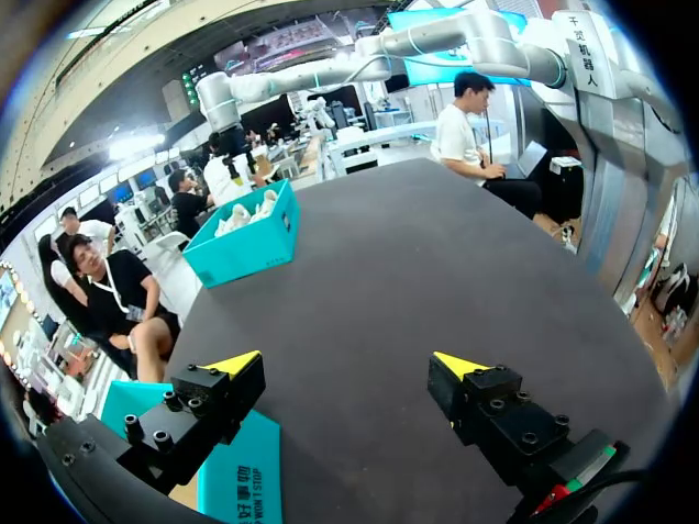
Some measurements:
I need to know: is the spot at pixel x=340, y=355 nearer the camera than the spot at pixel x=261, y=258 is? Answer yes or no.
yes
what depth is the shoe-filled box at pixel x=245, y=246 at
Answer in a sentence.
The shoe-filled box at pixel x=245, y=246 has a depth from the camera of 0.550 m.
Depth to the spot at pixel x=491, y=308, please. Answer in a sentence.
The distance between the camera and the spot at pixel x=491, y=308 comes out to 0.331 m.
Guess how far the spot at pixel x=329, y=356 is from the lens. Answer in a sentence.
The range from the camera to the spot at pixel x=329, y=356 is 0.347 m.
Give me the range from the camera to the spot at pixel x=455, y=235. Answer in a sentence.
The camera depth at the spot at pixel x=455, y=235 is 0.508 m.
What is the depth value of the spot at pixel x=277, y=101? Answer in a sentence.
As far as I can tell, the spot at pixel x=277, y=101 is 5.257 m from the camera.
